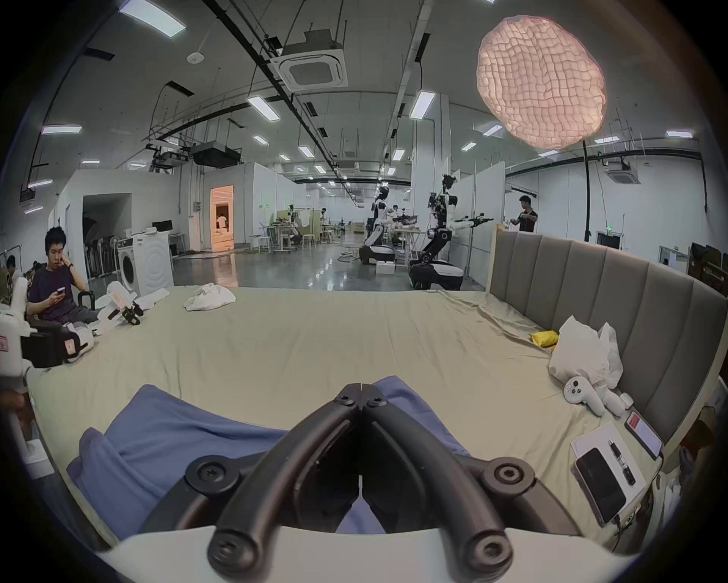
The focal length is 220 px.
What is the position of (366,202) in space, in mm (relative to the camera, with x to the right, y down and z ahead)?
(58, -2939, 6679)

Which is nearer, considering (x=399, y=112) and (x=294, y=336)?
(x=294, y=336)

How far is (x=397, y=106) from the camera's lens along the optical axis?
419.7cm

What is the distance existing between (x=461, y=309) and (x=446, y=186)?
7.318ft

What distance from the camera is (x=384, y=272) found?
3557 mm

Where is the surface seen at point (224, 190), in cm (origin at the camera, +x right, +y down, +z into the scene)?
(-475.3, -343.5, 580.5)

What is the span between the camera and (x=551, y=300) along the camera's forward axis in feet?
1.94

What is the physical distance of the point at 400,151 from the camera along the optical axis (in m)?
5.84

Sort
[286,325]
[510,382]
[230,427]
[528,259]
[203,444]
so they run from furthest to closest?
1. [528,259]
2. [286,325]
3. [510,382]
4. [230,427]
5. [203,444]

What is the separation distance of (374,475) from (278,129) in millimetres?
7787

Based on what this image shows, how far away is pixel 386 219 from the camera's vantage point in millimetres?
3948

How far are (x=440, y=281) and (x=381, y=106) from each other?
5.61m

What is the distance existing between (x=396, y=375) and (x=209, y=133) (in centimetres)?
803.4

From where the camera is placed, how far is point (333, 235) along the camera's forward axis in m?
6.62

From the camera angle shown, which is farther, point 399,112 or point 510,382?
point 399,112

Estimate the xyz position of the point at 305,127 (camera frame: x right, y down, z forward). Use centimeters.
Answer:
(-156.8, -440.2, 454.1)

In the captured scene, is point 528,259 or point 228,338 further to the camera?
point 528,259

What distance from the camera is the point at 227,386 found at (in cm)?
36.7

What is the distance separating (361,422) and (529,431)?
0.41m

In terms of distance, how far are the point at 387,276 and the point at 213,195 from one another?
6749 mm

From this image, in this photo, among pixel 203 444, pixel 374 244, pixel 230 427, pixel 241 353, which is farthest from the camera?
pixel 374 244

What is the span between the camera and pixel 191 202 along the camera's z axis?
16.984 ft

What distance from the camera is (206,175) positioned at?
5.39 meters
